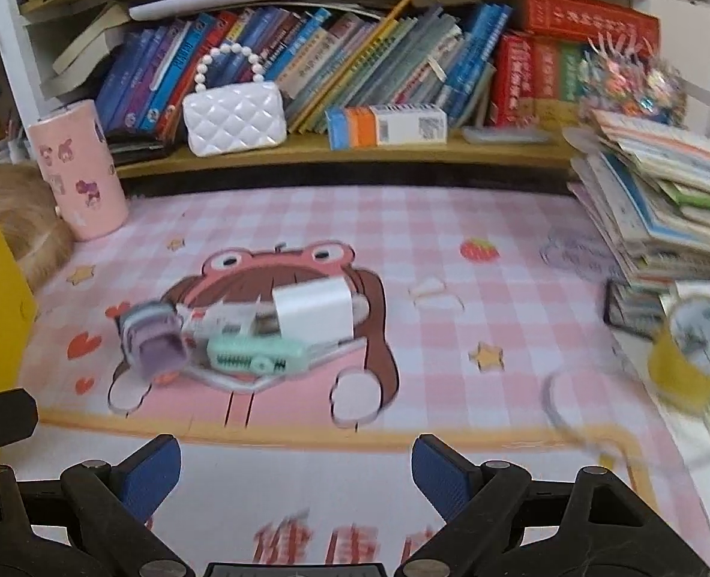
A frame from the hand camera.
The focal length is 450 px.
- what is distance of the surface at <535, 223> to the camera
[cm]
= 44.6
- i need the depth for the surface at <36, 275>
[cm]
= 39.1
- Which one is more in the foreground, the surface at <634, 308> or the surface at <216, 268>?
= surface at <634, 308>
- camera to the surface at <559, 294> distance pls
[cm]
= 34.9
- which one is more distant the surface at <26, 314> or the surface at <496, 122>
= surface at <496, 122>
